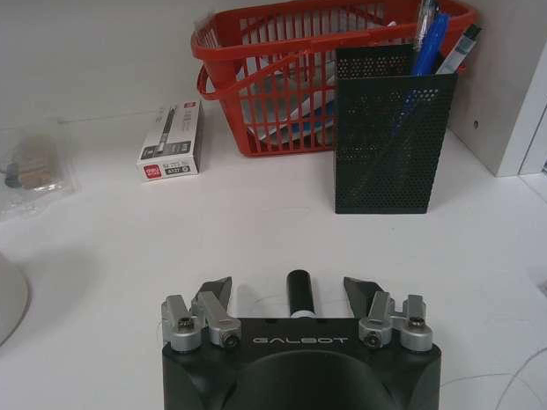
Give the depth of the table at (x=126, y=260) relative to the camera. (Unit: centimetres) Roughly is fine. 27
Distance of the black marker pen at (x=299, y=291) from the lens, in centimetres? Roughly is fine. 21
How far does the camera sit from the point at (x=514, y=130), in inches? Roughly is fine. 11
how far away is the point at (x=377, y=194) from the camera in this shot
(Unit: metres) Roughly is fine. 0.27
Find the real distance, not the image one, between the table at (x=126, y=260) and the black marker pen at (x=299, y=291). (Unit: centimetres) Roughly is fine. 14
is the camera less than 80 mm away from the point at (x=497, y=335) nope
